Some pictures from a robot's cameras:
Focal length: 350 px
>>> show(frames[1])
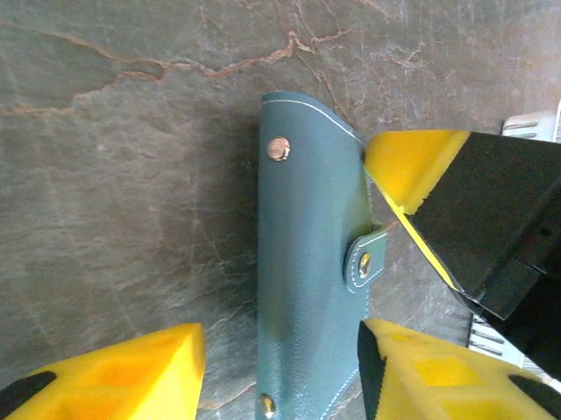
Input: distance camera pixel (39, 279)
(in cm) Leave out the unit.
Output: 7.8
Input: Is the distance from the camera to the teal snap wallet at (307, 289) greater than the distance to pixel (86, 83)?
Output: Yes
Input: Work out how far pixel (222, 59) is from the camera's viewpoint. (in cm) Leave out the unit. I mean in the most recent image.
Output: 10.6
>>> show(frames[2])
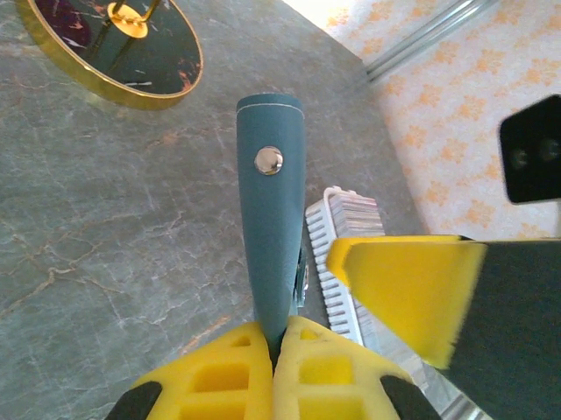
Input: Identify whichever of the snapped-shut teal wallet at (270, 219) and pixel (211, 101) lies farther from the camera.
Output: pixel (211, 101)
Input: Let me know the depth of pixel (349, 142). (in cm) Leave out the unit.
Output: 59.2
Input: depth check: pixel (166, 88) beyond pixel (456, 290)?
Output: Yes
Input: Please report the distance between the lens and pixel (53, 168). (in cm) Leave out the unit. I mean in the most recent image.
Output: 23.3
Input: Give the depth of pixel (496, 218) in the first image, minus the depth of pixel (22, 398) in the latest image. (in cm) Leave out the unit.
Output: -7.2
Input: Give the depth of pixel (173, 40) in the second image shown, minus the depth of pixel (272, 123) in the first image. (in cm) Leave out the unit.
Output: 23.8
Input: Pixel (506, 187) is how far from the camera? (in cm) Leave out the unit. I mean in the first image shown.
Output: 10.9
